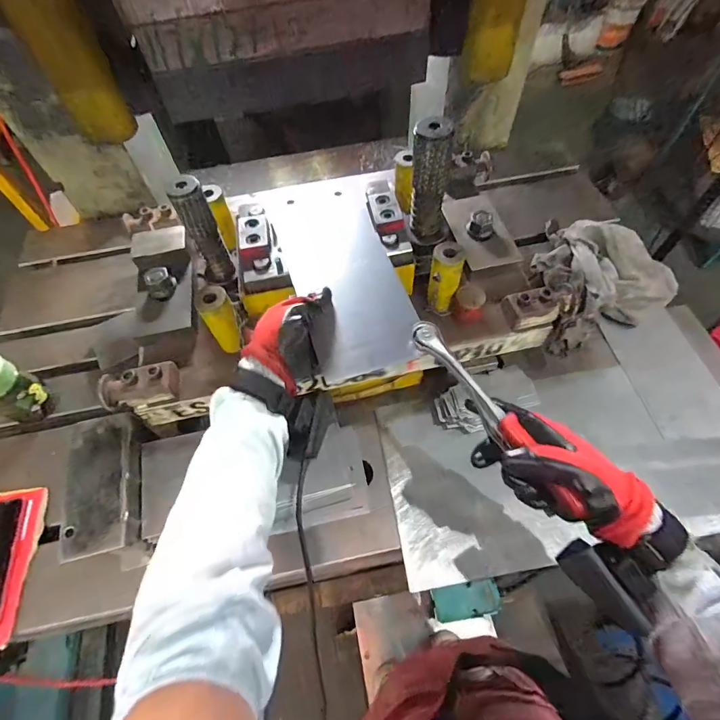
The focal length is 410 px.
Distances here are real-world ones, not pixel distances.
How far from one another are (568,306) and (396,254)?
0.804 ft

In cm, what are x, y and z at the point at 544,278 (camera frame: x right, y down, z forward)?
(34.6, -15.3, 76.1)

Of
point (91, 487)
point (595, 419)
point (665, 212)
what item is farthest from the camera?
point (665, 212)

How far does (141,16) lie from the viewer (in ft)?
0.92

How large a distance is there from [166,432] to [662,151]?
272.9 cm

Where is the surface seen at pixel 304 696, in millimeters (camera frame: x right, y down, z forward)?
(-143, 872, 1050)

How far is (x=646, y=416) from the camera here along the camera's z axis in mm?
629

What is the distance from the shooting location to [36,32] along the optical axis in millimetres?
244

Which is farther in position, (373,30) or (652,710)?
(652,710)

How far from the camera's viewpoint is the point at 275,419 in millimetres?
363

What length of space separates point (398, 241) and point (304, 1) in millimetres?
283

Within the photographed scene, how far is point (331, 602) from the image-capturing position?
1203mm

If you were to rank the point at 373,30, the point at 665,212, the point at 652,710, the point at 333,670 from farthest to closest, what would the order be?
the point at 665,212 → the point at 333,670 → the point at 652,710 → the point at 373,30

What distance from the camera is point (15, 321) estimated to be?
0.81 meters

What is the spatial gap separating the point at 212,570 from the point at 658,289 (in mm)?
793

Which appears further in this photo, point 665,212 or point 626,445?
point 665,212

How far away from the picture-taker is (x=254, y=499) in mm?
316

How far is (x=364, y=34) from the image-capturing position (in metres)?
0.32

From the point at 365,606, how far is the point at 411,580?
2.744 ft

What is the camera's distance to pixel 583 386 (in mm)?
672

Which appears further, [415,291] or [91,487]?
[415,291]

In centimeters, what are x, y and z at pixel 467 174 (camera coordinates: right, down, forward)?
(18.6, -32.0, 70.1)

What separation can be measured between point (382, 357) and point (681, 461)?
46.0cm
